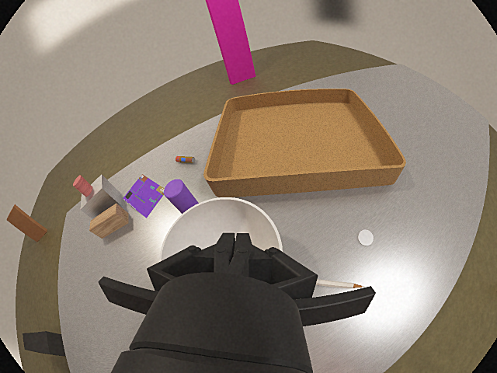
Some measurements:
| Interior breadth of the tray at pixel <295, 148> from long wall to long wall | 284 millimeters |
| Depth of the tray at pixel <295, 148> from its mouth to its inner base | 42 millimeters |
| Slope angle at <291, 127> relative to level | 0 degrees |
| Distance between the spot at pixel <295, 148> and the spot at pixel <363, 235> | 210 millimeters |
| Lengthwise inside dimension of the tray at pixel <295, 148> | 343 millimeters |
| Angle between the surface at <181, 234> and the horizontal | 75 degrees |
